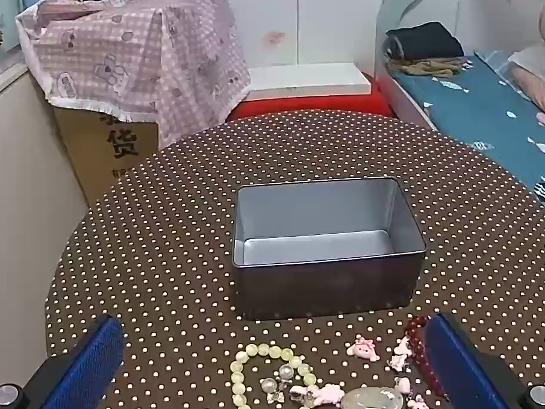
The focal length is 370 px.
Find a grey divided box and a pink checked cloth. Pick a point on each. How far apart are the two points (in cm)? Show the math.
Grey divided box: pixel (314, 247), depth ≈ 35.5 cm
Pink checked cloth: pixel (157, 52), depth ≈ 89.0 cm
Offset across the image ≈ 58.3 cm
Depth offset = 89.0 − 35.5 = 53.5 cm
Straight-line distance = √(offset across the image² + depth offset²) = √(58.3² + 53.5²) = 79.1 cm
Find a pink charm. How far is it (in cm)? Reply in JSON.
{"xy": [361, 349], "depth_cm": 27.1}
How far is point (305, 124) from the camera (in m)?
0.549
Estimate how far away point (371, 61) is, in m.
1.707
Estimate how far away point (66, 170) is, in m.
1.132
